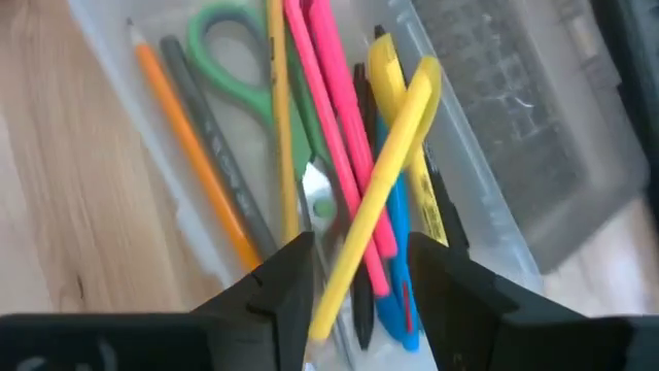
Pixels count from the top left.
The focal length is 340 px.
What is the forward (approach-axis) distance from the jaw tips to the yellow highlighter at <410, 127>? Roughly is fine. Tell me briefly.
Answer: Something like 6cm.
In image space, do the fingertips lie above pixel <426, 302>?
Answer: Yes.
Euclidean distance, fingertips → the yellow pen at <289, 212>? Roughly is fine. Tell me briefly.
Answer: Around 5cm, I'd say.
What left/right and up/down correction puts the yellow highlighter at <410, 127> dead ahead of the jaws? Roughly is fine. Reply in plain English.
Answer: 3cm to the right and 3cm up in the end effector's frame.
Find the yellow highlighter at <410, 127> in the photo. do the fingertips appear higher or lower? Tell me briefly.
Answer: In the photo, the fingertips appear lower than the yellow highlighter at <410, 127>.
